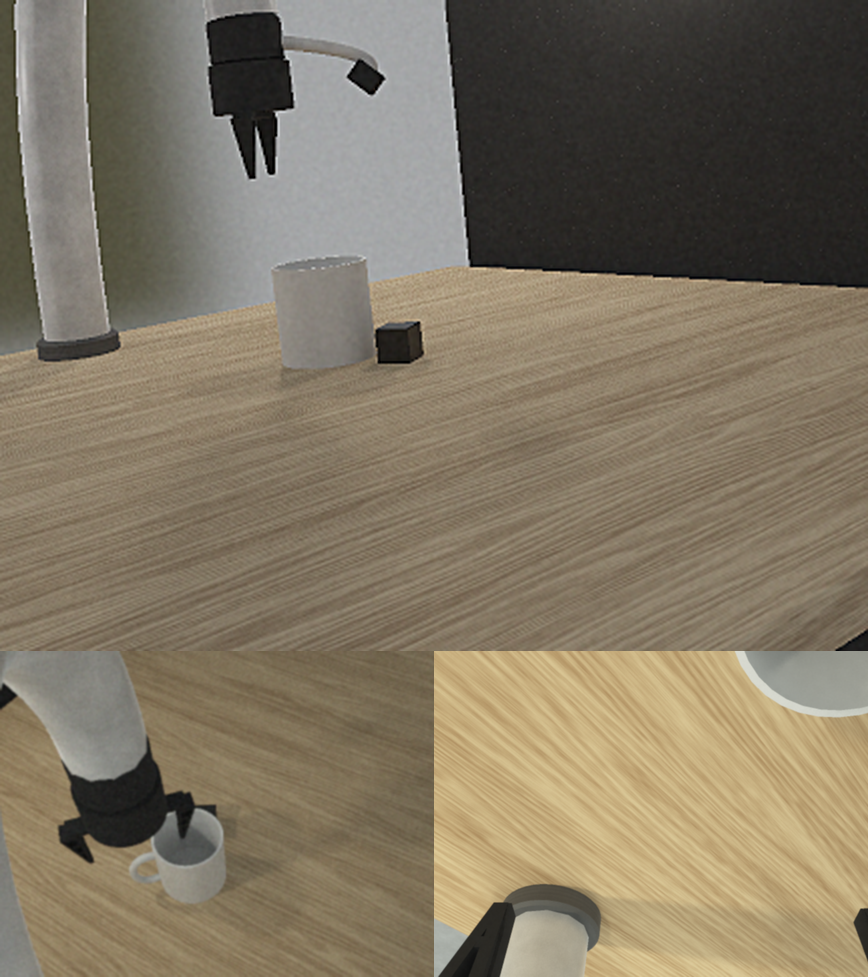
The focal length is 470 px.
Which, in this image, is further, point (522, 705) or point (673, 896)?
point (673, 896)

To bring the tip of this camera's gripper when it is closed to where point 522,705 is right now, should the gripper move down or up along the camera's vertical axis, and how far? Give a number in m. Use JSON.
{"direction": "up", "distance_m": 0.092}

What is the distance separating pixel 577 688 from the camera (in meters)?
0.278

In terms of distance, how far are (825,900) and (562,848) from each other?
9.12 inches

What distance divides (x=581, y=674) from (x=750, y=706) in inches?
4.04

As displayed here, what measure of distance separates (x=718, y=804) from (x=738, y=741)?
2.13 inches

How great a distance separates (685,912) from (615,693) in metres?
0.223

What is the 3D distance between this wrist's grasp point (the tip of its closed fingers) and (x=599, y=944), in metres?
0.353

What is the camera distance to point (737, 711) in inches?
11.32

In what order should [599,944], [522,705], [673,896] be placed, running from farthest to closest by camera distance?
[599,944] > [673,896] > [522,705]

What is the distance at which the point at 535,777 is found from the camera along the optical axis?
12.69 inches

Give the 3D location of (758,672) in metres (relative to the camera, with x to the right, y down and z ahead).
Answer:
(0.040, -0.053, 0.177)

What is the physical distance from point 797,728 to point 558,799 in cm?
16.9

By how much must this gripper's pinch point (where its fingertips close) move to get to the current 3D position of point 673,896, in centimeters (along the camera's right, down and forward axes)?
(1.1, 4.5, 28.2)

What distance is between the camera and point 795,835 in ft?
1.176

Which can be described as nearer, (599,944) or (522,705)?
(522,705)

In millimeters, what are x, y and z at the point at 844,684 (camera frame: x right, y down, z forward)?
(80, -54, 195)

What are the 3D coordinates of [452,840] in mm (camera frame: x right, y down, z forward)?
(-154, 20, 364)

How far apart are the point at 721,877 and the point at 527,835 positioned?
0.529 ft

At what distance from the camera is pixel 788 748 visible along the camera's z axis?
0.305 meters

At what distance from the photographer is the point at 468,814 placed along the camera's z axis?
0.346 metres

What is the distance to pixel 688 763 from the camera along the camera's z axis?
0.314m

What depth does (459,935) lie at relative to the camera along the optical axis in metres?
1.997

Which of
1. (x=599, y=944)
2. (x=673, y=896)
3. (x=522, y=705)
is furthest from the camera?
(x=599, y=944)

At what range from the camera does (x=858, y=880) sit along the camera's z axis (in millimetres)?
393
